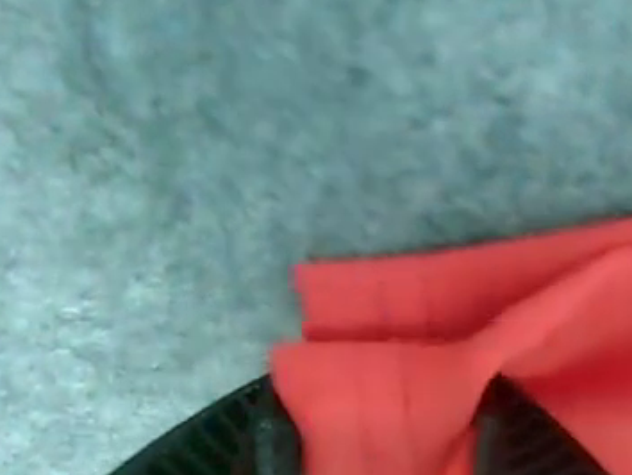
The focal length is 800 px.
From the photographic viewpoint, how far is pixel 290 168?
10.1cm

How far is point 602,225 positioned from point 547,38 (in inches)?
1.02

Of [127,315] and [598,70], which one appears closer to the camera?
[598,70]

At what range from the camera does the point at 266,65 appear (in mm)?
95

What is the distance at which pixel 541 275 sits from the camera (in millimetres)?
102

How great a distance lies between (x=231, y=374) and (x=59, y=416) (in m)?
0.030

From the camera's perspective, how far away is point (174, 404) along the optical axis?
0.405 feet

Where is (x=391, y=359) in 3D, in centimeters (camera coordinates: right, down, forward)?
(1.1, 1.7, 11.1)

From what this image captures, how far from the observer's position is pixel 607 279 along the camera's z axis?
100 mm

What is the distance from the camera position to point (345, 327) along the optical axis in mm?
110

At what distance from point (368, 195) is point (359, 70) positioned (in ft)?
0.055

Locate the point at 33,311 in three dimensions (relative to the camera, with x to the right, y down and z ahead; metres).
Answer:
(-0.040, 0.011, 0.117)

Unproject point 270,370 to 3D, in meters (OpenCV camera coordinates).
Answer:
(-0.007, 0.019, 0.116)

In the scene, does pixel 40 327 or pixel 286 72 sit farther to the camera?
pixel 40 327

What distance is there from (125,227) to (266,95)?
0.090 ft

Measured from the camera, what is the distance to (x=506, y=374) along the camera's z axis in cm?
11.5

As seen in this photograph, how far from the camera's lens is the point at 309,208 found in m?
0.104

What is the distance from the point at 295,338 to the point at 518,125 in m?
0.043

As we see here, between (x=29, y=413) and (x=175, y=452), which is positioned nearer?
(x=175, y=452)

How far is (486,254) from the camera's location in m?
0.103

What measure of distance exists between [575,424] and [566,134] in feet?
0.148
